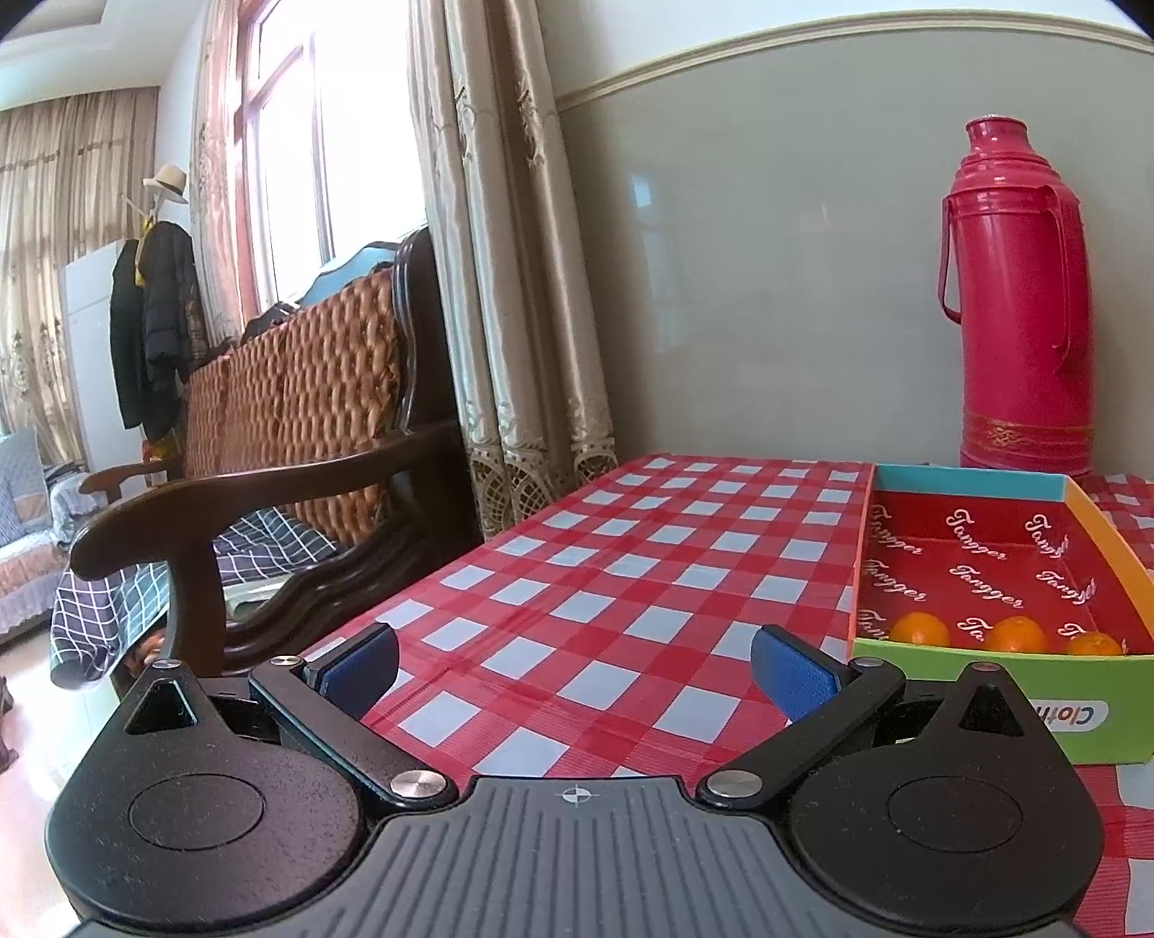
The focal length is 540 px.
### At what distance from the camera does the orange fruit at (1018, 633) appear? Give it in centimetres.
~18.0 cm

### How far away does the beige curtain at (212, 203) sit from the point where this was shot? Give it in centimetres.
~136.8 cm

